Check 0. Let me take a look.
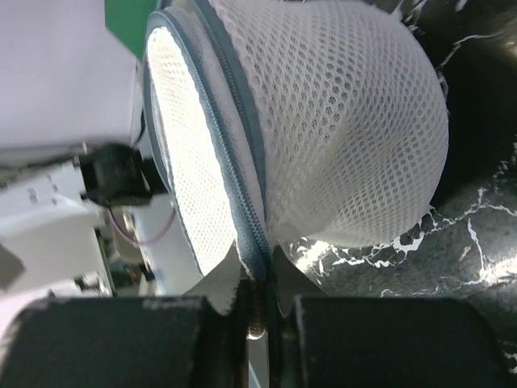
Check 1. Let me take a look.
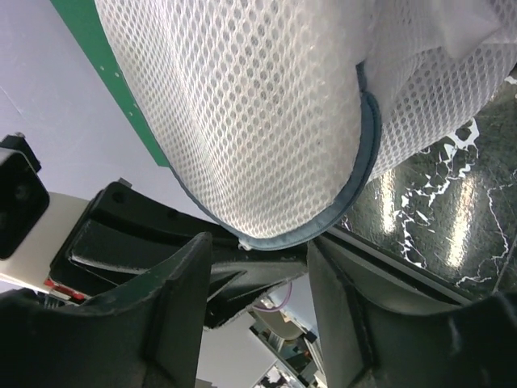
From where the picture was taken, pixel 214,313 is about 20 cm away.
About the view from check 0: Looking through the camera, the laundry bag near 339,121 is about 11 cm away.
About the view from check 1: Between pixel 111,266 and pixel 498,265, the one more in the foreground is pixel 111,266.
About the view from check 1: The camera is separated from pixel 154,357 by 7 cm.
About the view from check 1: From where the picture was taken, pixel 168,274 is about 9 cm away.
